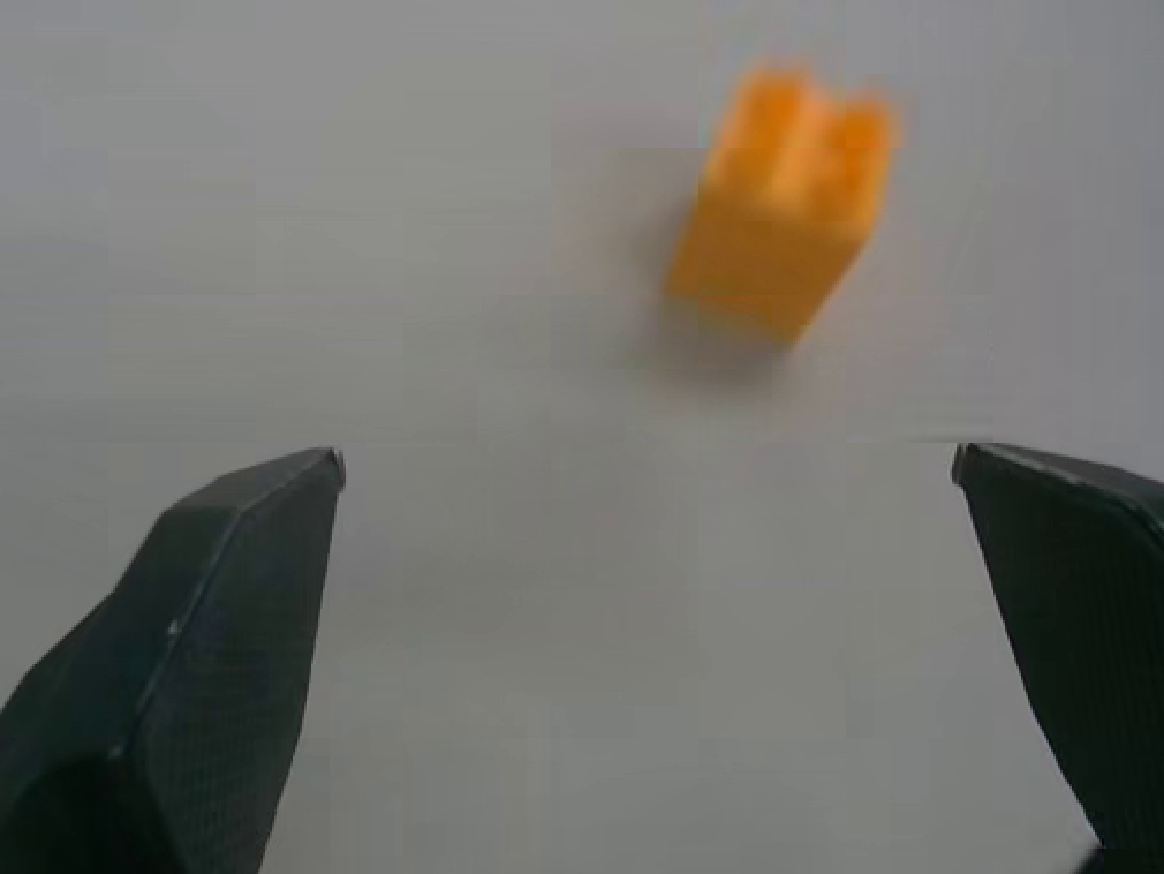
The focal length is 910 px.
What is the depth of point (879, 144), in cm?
15.9
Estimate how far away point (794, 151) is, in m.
0.158
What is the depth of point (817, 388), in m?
0.162
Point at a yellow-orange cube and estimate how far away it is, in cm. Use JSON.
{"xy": [794, 176], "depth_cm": 15.6}
